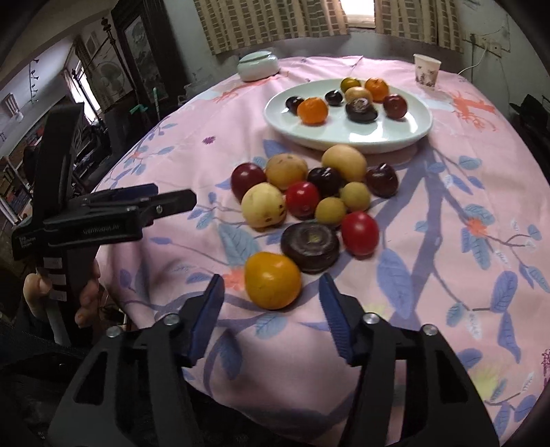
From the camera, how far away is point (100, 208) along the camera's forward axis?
0.103m

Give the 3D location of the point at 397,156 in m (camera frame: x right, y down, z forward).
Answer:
(0.150, -0.082, 0.211)

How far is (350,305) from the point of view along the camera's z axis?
0.278 feet

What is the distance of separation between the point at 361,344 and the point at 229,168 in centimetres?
25.1

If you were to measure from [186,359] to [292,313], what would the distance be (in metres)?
0.088

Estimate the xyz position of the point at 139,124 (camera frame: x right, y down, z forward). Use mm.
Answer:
(-1312, -983, 1611)

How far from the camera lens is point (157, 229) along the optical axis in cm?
22.8

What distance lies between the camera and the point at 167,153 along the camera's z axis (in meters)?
0.359

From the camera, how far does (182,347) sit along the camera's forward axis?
64 mm

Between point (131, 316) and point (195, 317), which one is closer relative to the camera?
point (195, 317)

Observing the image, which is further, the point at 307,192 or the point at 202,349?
the point at 307,192

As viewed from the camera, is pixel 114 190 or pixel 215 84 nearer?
pixel 114 190

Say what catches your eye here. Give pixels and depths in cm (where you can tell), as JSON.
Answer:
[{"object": "white plate", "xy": [347, 132], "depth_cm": 25.2}, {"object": "pale green lidded jar", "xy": [258, 66], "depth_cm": 51.9}, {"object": "dark red plum", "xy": [248, 177], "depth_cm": 20.0}, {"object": "orange", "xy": [312, 111], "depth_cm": 25.8}, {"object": "yellow-orange fruit", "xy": [272, 279], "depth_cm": 12.6}, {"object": "paper cup", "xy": [426, 71]}]

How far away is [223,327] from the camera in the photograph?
119 mm

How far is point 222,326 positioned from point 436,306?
0.151 meters

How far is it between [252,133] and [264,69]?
405 mm

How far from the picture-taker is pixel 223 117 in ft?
1.299

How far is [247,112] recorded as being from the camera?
381mm
